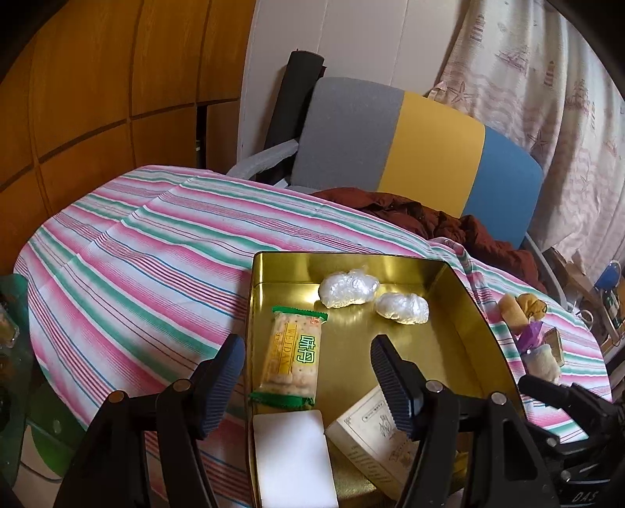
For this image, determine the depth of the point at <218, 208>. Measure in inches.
16.7 in or so.
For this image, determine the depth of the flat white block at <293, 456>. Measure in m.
The camera is 0.144 m from the flat white block at <293, 456>.
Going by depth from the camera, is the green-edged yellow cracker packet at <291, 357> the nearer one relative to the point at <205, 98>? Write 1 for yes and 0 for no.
1
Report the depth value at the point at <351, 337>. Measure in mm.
Close to 260 mm.
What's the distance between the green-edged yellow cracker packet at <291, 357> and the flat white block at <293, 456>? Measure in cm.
About 9.0 cm apart.
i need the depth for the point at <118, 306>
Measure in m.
0.233 m, roughly.
